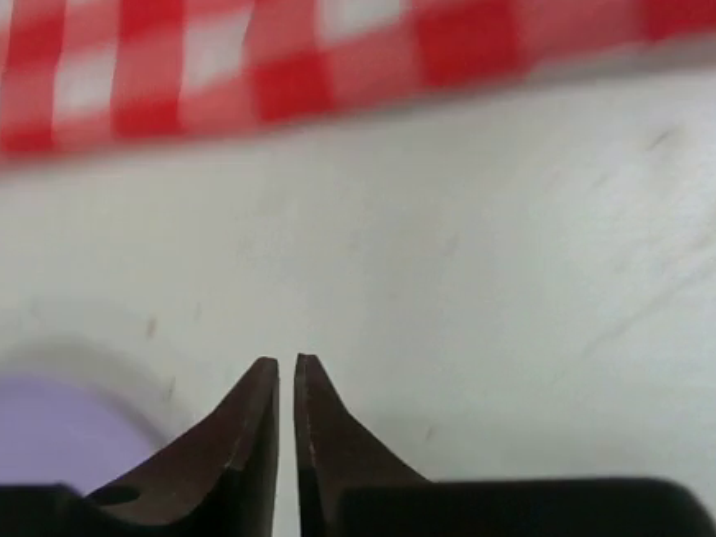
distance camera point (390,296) 225 millimetres
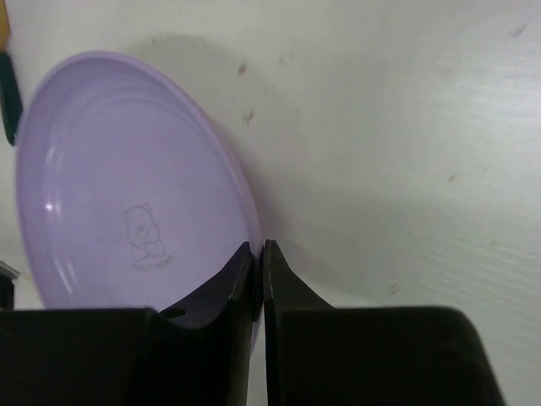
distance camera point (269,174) 186 millimetres
